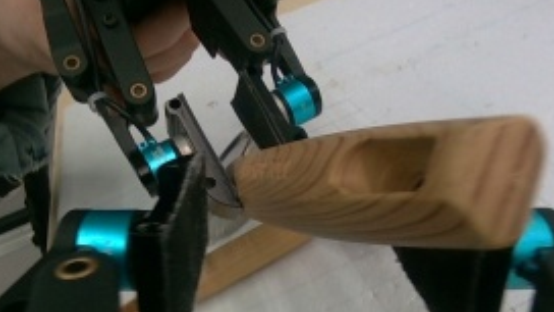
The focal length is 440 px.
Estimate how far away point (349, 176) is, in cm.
8.6
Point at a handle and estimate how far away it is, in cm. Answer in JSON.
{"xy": [459, 192], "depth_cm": 6.4}
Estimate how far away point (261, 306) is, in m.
0.228
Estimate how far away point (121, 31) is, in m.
0.146
